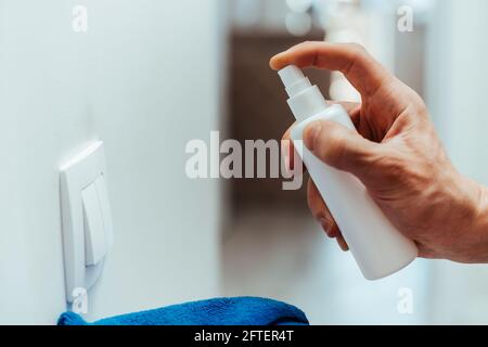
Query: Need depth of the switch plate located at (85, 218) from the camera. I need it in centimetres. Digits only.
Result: 55.7
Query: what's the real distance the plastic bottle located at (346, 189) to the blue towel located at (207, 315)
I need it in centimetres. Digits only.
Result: 11.1
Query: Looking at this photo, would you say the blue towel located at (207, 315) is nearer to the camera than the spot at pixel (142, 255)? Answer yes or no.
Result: Yes.
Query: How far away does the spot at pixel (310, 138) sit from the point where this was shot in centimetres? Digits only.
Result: 53.0
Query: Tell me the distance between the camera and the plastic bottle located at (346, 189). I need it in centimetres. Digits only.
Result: 53.7
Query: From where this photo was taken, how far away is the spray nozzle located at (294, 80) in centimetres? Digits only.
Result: 54.7
